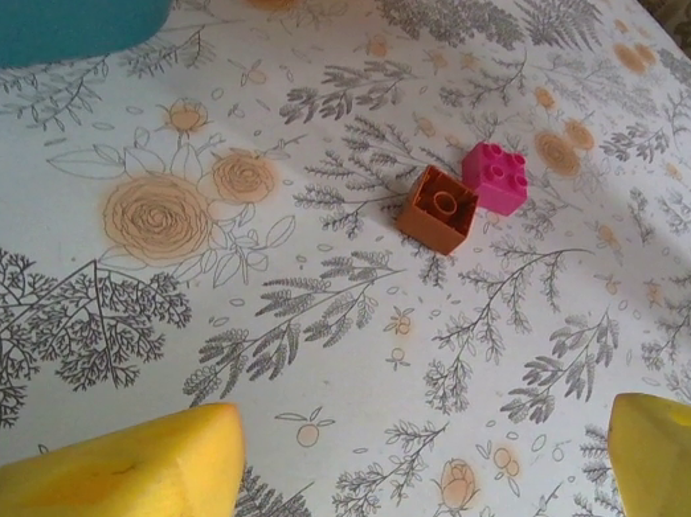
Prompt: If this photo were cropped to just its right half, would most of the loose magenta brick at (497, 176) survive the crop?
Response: Yes

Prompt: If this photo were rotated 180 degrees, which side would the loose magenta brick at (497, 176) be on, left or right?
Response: Left

